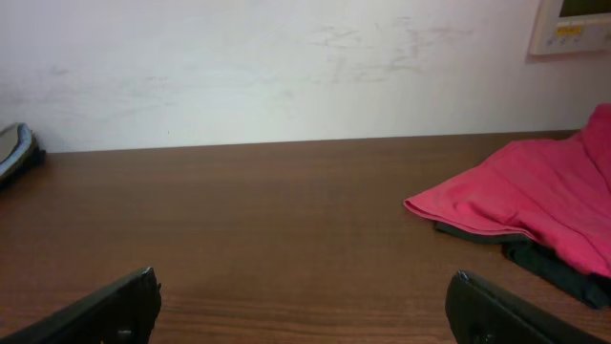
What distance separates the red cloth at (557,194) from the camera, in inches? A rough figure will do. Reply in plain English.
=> Looks like 15 inches.
